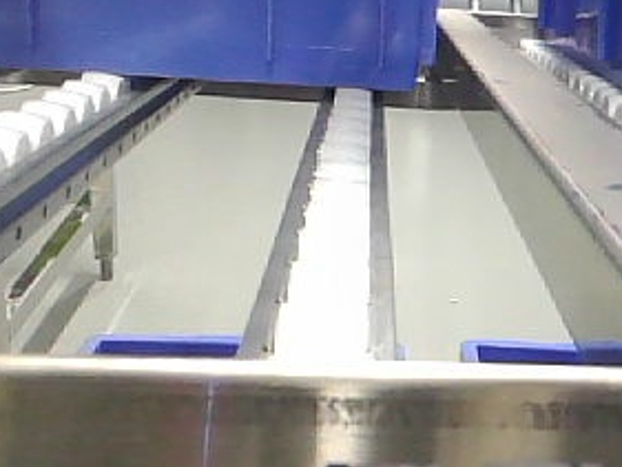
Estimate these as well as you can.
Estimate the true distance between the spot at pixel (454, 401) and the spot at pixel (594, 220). Straight line: 20.9 cm.
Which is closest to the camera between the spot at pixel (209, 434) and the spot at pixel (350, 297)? The spot at pixel (209, 434) sits closer.
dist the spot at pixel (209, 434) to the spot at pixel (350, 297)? I get 13.7 cm.
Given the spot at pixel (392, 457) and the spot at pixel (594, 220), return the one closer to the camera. Should be the spot at pixel (392, 457).
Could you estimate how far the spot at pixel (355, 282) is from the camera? Somewhere near 33.8 cm.
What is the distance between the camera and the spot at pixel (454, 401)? 18.5 cm from the camera.
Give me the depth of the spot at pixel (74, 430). It's 18.6 cm away.
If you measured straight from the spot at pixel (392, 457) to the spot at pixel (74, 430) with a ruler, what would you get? ~5.4 cm
